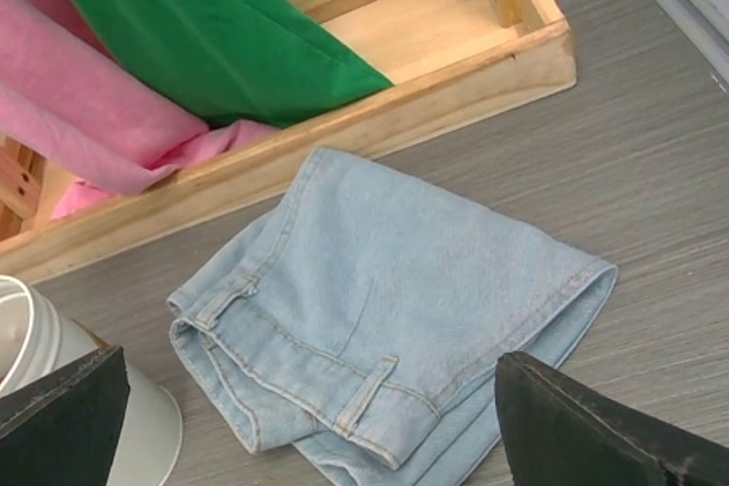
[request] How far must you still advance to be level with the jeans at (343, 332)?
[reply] about 0.171 m
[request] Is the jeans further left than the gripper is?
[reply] no
